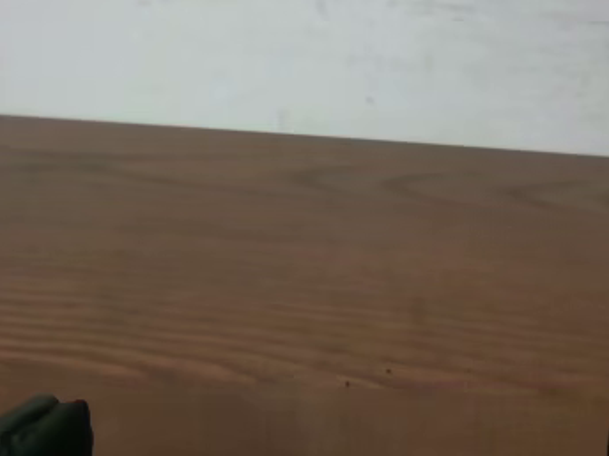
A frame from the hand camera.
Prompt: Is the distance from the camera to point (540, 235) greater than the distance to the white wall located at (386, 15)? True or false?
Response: false

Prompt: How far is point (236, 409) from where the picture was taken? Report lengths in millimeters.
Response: Around 307 mm.

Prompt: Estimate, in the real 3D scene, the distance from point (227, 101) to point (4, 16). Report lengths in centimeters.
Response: I get 22.7 cm.

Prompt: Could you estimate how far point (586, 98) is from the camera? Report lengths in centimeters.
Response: 56.7 cm or so.

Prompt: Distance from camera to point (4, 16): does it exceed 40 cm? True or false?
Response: true

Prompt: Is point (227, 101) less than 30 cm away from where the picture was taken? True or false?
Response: false

